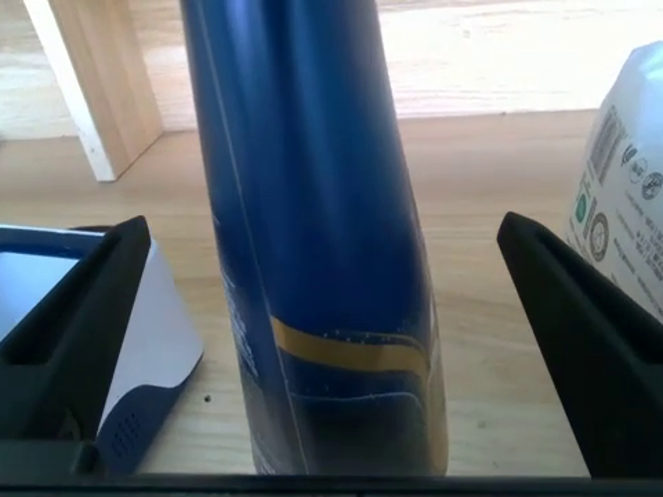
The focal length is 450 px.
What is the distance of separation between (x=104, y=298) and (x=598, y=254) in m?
0.157

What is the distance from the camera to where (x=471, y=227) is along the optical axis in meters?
0.261

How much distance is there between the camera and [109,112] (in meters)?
0.350

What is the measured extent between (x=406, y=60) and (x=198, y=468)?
0.307 m

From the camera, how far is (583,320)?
0.089 metres

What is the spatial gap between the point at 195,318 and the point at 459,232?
5.88 inches

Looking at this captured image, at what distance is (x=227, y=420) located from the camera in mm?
173

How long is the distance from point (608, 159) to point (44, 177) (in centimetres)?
40.1

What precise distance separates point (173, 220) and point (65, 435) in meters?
0.242

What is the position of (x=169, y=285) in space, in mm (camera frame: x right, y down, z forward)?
(-61, 14, 166)

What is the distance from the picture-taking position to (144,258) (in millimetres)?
112

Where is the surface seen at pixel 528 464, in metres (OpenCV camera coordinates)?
(0.065, 0.072, 0.155)

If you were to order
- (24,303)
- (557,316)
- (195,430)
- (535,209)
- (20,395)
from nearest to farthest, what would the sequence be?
(20,395), (557,316), (24,303), (195,430), (535,209)

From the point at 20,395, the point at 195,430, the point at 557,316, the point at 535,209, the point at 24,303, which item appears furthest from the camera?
the point at 535,209

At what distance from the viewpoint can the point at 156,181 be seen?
1.135ft

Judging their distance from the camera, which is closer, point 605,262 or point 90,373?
point 90,373

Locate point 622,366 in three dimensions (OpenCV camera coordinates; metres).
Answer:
(0.048, 0.020, 0.079)

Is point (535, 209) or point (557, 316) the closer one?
point (557, 316)

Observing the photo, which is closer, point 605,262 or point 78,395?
point 78,395

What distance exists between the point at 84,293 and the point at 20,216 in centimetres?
30.3

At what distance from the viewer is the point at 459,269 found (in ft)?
0.768

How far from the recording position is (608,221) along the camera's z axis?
15.6 centimetres

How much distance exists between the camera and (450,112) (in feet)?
1.203
